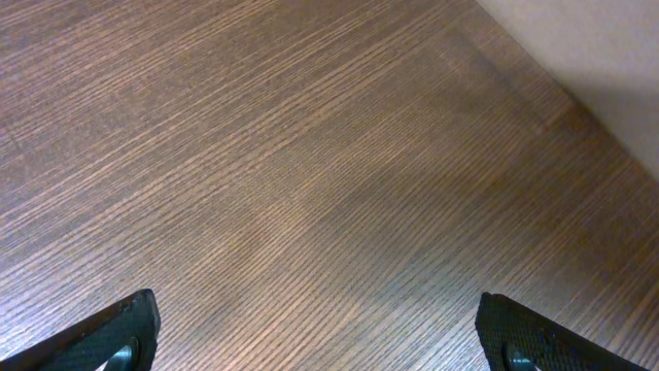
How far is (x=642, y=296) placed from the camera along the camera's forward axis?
21.8cm

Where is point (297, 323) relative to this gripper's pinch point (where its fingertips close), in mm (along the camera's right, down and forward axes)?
(-16, 42, 91)

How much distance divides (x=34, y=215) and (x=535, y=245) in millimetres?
301

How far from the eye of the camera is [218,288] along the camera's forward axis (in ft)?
0.606

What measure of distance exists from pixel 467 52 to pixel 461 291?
17.6 centimetres

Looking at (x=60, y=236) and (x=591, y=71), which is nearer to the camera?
(x=60, y=236)

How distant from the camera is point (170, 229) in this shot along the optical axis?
0.622 ft

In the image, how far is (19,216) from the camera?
18.1cm

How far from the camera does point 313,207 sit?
20.5 cm

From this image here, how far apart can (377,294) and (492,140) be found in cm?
13.5

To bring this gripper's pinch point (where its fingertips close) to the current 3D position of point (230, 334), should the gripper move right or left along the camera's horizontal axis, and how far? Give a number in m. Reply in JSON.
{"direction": "left", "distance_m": 0.052}

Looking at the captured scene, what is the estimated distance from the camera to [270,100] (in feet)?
0.723

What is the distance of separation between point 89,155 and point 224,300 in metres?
0.117

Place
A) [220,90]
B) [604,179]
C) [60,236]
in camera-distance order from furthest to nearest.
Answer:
[604,179] → [220,90] → [60,236]

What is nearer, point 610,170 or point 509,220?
point 509,220

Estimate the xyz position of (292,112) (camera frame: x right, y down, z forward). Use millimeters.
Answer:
(-22, -47, 220)

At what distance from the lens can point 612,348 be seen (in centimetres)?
20.6

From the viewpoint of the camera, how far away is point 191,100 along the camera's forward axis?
0.213 metres

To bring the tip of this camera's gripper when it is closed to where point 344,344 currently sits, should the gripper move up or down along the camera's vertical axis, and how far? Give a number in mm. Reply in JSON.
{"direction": "down", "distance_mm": 55}

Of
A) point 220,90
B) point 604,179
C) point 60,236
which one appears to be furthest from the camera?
point 604,179

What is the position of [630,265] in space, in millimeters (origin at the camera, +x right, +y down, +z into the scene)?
(205, 55, 223)

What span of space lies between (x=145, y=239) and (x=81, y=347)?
135mm

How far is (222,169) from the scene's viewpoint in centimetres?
20.3

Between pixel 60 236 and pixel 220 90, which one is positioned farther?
pixel 220 90

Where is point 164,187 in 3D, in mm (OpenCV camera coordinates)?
(-95, 2, 196)

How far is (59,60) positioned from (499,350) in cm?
27.4

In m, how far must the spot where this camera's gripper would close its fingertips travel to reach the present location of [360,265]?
0.107
